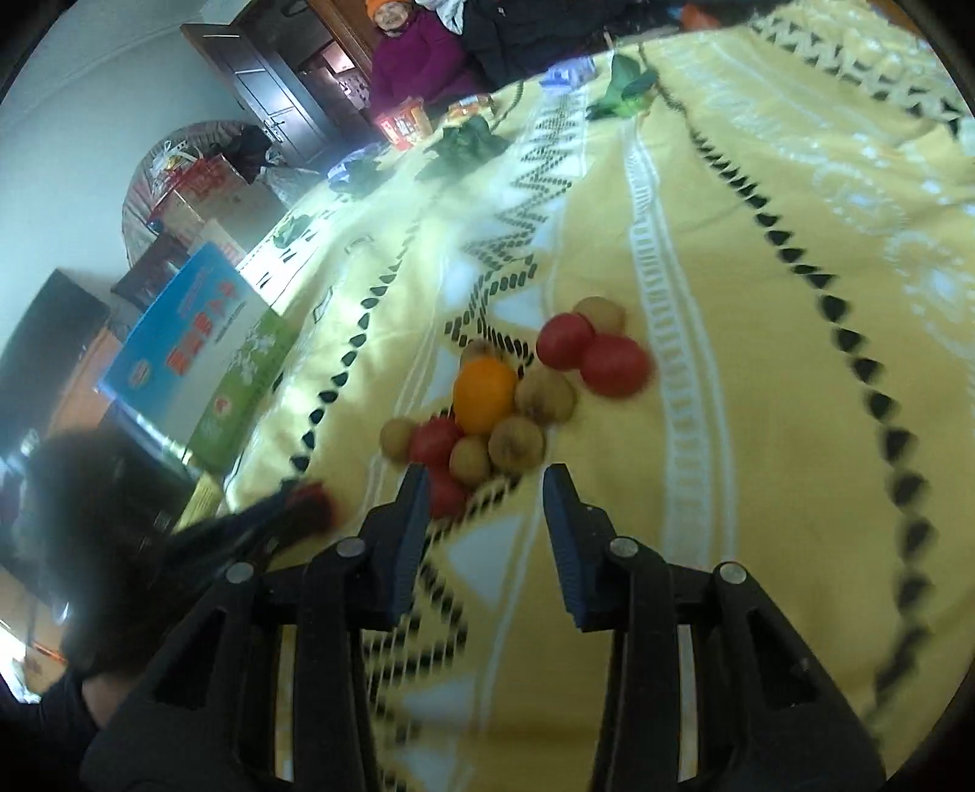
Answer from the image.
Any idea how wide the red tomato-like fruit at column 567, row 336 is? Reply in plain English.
Close to 2.3 centimetres.
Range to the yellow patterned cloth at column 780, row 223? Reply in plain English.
The yellow patterned cloth at column 780, row 223 sits about 15.3 centimetres away.
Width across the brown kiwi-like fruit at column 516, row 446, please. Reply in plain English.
The brown kiwi-like fruit at column 516, row 446: about 2.5 centimetres.
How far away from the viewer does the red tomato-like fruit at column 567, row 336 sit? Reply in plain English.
Depth: 16.8 centimetres.
